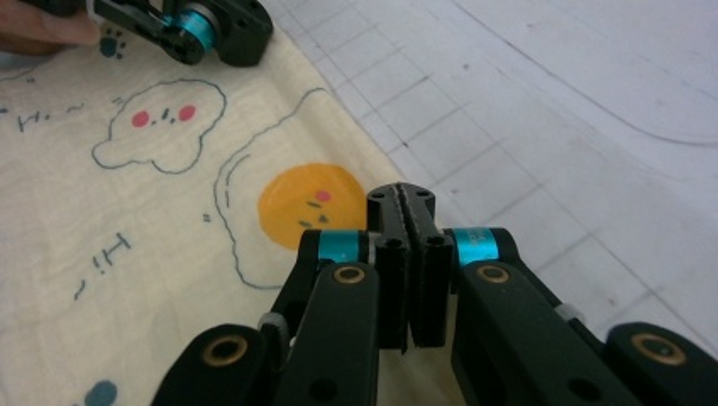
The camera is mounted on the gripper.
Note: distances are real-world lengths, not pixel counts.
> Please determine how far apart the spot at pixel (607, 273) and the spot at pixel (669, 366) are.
5.3 cm
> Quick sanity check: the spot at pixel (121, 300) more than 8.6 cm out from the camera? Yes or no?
Yes
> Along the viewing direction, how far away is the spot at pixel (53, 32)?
13.9 cm
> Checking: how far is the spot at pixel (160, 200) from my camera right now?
13.4 cm
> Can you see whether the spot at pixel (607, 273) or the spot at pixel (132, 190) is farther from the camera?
The spot at pixel (132, 190)
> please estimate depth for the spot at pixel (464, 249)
7.7 cm
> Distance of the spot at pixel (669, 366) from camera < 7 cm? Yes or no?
Yes
